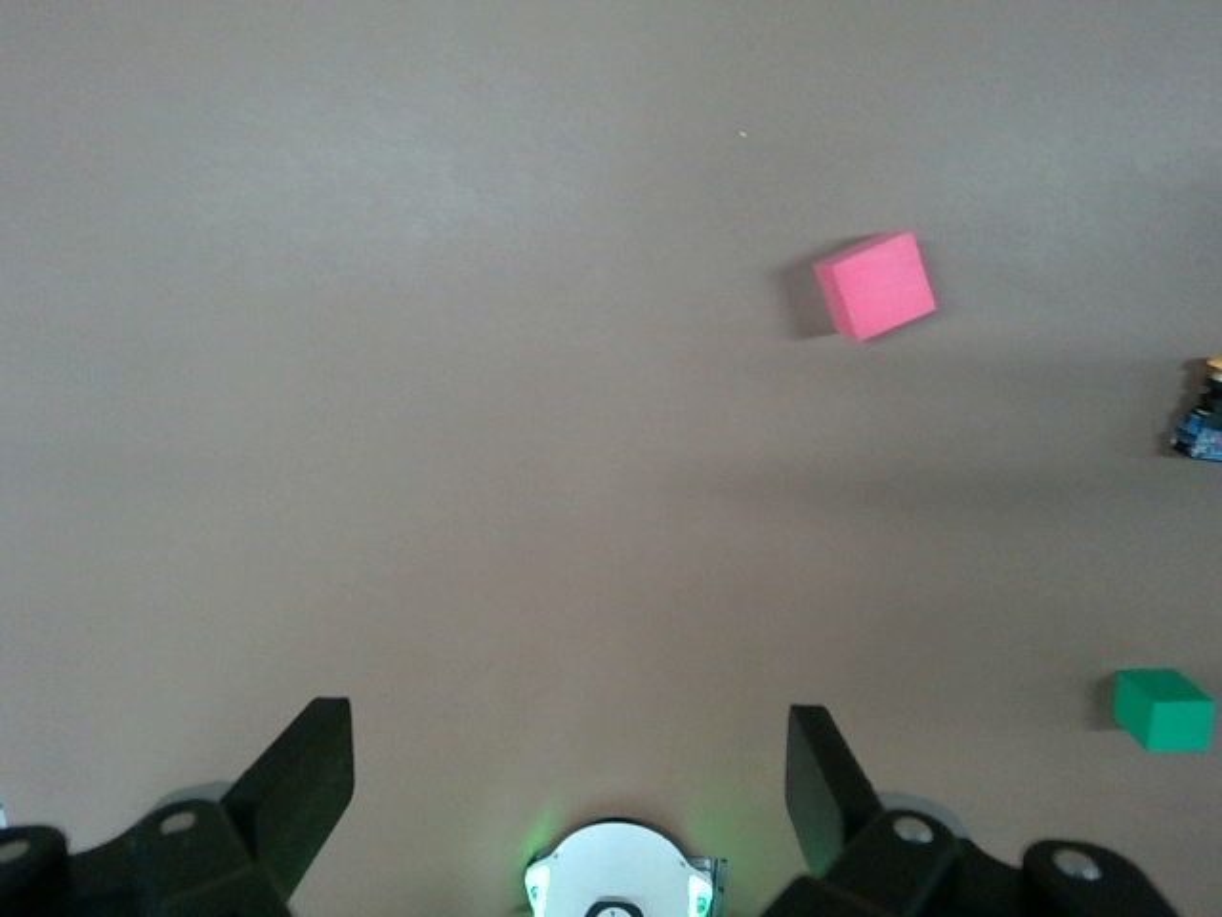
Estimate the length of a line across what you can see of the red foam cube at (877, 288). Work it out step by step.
Actual size ≈ 6.4 cm
Edges: (861, 244), (891, 328)
Size in pixels = √((891 − 861)² + (328 − 244)²) = 89 px
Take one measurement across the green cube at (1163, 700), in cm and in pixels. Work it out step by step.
Actual size ≈ 7.1 cm
Edges: (1163, 669), (1163, 751)
Size in pixels = 751 − 669 = 82 px
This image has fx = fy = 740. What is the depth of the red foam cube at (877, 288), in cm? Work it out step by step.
Depth = focal length × actual size ÷ size in pixels = 740 × 6.4 ÷ 89 = 53.2 cm
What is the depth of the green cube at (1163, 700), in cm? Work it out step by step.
Depth = focal length × actual size ÷ size in pixels = 740 × 7.1 ÷ 82 = 64.1 cm
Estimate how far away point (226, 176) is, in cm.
58.1
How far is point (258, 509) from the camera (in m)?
0.659
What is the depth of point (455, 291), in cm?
59.8
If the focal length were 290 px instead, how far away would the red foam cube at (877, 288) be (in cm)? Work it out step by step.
Depth = focal length × actual size ÷ size in pixels = 290 × 6.4 ÷ 89 = 20.9 cm
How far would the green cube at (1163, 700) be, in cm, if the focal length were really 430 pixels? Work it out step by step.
Depth = focal length × actual size ÷ size in pixels = 430 × 7.1 ÷ 82 = 37.2 cm
